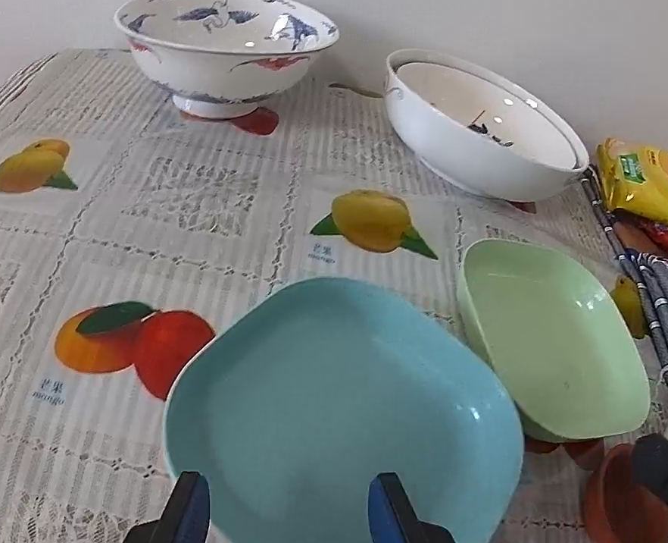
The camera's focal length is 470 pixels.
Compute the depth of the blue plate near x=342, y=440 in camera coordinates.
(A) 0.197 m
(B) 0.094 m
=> (A)
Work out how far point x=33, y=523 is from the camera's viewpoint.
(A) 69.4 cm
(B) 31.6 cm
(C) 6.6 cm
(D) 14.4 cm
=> (D)
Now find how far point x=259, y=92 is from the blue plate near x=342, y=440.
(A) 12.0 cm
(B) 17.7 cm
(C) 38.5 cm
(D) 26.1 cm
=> (D)
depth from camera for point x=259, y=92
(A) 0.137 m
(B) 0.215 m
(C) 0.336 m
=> (C)
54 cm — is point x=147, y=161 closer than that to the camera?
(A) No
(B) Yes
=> (B)
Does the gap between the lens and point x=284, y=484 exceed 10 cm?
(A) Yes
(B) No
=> (A)
